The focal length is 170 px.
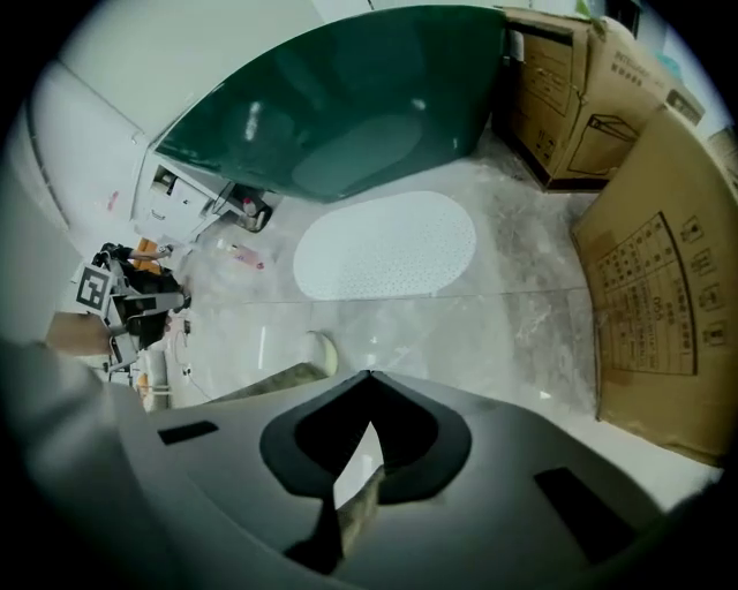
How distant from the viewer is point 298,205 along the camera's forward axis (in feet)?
2.745

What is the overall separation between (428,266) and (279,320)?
24.09 inches

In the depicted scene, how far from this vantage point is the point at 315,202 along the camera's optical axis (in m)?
0.760

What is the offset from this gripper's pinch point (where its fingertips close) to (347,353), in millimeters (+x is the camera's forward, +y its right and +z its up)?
(433, -65, -155)

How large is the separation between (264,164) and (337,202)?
344 millimetres

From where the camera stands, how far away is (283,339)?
0.646 meters

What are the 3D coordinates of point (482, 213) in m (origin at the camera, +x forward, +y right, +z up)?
(0.497, 0.373, 0.249)

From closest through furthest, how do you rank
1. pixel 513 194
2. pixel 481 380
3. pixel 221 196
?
pixel 481 380 < pixel 513 194 < pixel 221 196

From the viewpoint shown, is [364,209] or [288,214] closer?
[364,209]

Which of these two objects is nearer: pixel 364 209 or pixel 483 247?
pixel 483 247

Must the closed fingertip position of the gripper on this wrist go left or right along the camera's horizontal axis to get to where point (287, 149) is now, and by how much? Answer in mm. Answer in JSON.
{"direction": "left", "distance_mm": 247}

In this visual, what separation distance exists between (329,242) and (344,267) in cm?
14.3

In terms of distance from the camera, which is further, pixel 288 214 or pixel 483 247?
pixel 288 214

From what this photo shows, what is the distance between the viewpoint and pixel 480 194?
0.516 m

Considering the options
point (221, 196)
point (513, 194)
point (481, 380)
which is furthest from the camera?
point (221, 196)

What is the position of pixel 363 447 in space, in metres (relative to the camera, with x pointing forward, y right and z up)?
(0.440, -0.020, -0.503)

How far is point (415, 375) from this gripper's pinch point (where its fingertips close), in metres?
0.418

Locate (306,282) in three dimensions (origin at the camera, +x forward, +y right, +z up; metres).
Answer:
(0.673, -0.255, 0.023)

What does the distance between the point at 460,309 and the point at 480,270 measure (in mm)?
131

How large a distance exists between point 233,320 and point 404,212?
997 mm

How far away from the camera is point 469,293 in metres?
0.457

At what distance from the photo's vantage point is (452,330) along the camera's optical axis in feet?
1.479

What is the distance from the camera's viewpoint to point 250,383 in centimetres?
65.5

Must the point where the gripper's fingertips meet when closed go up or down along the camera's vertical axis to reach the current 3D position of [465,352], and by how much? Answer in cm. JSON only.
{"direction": "down", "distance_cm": 11.9}

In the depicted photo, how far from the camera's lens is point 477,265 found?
46.7cm

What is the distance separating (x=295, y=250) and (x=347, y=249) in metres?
0.272

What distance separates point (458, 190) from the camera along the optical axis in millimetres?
548
